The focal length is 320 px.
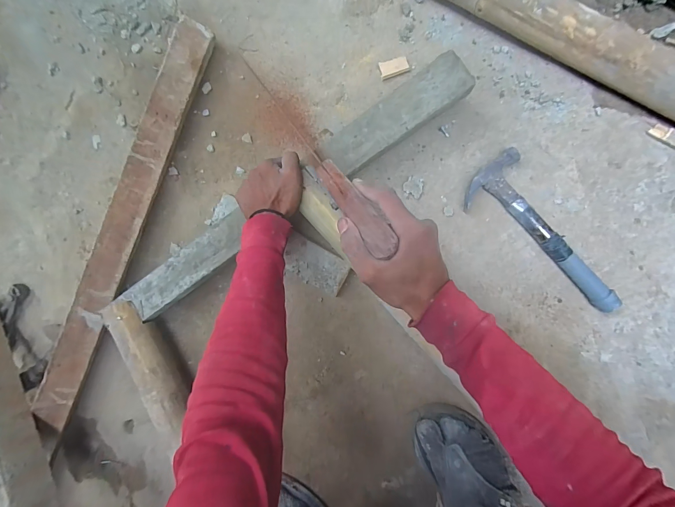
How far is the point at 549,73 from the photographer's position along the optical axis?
494mm

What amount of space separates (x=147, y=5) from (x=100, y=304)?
55.7cm

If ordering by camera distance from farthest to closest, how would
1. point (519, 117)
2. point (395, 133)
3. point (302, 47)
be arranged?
1. point (302, 47)
2. point (519, 117)
3. point (395, 133)

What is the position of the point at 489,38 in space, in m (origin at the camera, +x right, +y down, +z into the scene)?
(0.241, -0.341, 0.509)

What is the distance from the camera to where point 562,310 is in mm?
488

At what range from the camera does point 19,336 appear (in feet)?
2.118

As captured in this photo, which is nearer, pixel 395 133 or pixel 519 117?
pixel 395 133

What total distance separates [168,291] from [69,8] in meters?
0.599

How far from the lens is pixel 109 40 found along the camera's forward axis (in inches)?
23.82

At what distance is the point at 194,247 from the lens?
512 millimetres

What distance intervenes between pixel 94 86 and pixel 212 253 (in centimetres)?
41.8

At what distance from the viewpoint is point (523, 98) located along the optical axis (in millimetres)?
496

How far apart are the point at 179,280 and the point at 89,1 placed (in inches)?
22.85

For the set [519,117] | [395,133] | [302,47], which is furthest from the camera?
[302,47]

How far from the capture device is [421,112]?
442 mm

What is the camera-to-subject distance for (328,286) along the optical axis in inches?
20.34

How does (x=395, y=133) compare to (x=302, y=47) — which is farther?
(x=302, y=47)

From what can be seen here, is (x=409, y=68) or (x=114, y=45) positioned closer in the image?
(x=409, y=68)

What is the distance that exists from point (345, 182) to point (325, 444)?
0.447 m

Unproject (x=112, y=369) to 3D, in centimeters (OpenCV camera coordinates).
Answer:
(-43.3, 22.3, 61.5)

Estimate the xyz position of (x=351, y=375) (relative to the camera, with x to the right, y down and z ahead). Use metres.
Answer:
(0.024, 0.203, 0.537)

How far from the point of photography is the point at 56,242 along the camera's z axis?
2.040 ft

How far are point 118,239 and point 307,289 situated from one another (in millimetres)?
337
